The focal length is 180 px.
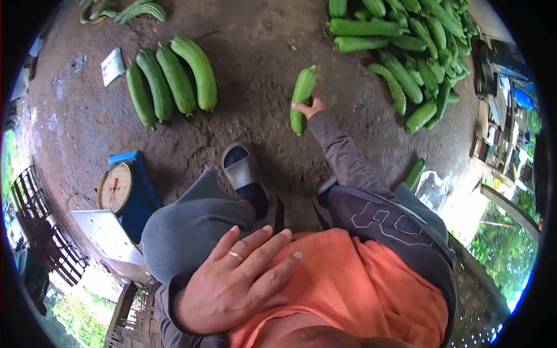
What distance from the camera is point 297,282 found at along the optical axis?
7.41 inches

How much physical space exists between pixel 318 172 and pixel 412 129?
449mm

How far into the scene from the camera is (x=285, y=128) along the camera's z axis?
54.3 centimetres

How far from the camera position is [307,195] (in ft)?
2.210

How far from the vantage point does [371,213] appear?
290 millimetres

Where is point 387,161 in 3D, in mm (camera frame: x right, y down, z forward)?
(489, -58, 669)

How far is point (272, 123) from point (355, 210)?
1.156 feet

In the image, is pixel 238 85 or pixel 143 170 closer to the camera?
pixel 238 85

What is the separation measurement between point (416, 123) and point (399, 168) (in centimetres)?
24.9

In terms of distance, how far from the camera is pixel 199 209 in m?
0.233

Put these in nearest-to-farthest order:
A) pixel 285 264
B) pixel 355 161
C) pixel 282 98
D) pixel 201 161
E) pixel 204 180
pixel 285 264 → pixel 204 180 → pixel 355 161 → pixel 282 98 → pixel 201 161

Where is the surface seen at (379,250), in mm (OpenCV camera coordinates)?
(138, 101, 194)

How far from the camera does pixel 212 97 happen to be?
1.376 ft

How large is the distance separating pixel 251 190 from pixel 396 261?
1.454 ft

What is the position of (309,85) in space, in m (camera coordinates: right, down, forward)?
(0.084, -0.223, 0.401)

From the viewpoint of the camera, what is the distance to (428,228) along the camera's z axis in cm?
17.9

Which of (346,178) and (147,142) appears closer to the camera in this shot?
(346,178)

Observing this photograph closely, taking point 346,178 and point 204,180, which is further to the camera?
point 346,178

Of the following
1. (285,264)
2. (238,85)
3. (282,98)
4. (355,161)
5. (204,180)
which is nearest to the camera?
(285,264)

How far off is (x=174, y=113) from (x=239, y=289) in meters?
0.493

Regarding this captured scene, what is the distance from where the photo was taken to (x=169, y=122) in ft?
1.511

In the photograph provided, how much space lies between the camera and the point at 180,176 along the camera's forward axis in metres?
0.564

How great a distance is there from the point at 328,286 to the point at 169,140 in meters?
0.571
